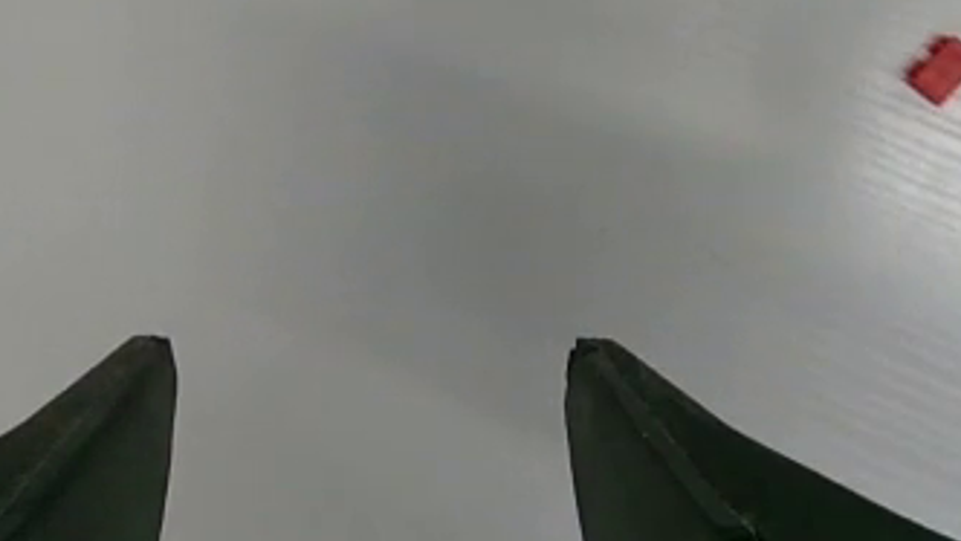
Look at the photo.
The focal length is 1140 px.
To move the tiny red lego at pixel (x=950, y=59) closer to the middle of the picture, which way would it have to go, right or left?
left

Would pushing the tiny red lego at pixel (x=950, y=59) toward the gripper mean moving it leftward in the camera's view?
yes

